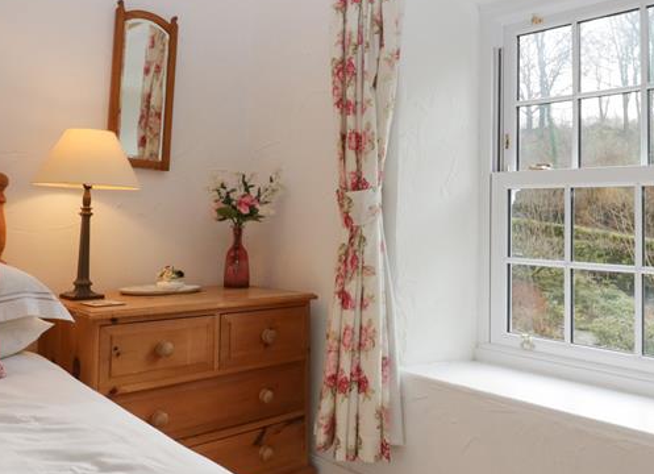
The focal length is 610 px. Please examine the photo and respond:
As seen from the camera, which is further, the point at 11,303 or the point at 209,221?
the point at 209,221

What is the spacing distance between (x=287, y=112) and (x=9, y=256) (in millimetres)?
1312

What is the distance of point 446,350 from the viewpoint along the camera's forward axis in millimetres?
2454

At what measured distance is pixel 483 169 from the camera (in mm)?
2567

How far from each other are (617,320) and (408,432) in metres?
0.84

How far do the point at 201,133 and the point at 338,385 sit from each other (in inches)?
52.3

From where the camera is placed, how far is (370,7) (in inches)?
90.4

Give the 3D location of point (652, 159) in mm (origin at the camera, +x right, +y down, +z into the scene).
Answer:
(1101, -259, 2124)

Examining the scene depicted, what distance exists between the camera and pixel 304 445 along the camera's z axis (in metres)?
2.54

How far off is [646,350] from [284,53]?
191 centimetres

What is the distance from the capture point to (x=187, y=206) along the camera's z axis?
9.01ft

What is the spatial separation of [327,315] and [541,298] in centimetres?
85

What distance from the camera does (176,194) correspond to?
2.71 meters

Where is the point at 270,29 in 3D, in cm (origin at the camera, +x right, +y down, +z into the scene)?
(-27, -98, 290)

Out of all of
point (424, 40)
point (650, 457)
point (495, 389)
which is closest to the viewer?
point (650, 457)

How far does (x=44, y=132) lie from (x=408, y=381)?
5.51 feet

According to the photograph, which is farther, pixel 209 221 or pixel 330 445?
pixel 209 221

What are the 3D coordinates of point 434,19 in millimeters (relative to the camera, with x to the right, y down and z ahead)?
(423, -857, 2450)

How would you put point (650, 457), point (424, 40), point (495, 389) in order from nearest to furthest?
point (650, 457)
point (495, 389)
point (424, 40)

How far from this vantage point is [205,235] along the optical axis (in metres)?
2.81

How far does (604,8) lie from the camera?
226 cm

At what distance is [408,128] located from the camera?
2366mm

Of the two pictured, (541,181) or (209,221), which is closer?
(541,181)
